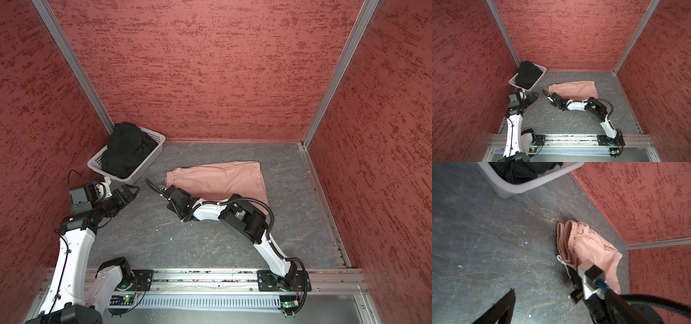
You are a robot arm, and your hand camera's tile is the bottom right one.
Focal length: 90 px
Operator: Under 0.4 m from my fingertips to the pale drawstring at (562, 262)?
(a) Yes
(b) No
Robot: (a)
